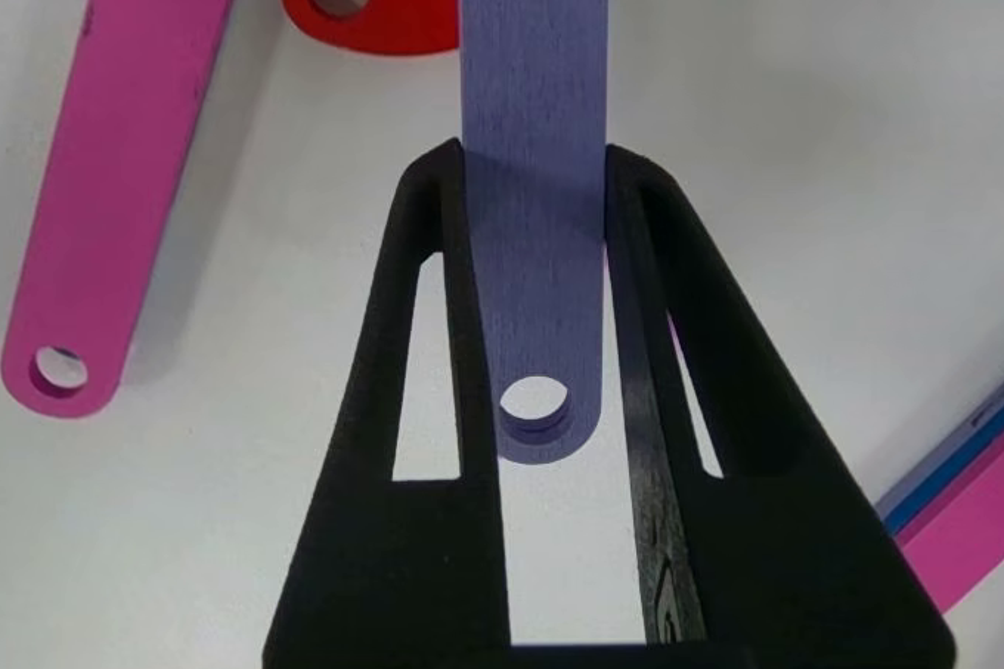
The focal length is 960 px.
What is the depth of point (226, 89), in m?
0.158
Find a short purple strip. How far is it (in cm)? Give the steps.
Pixel: (532, 64)
Edges: (461, 116), (606, 116)
Size in the image = 606 - 461 = 145 px
Actual size ≈ 1.8 cm
Distance from the camera = focal length * actual size / size in the image = 960 * 1.8 / 145 = 11.9 cm
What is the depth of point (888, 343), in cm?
18.2
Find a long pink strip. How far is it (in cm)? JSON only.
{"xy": [155, 33], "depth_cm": 14.6}
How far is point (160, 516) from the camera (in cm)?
18.4
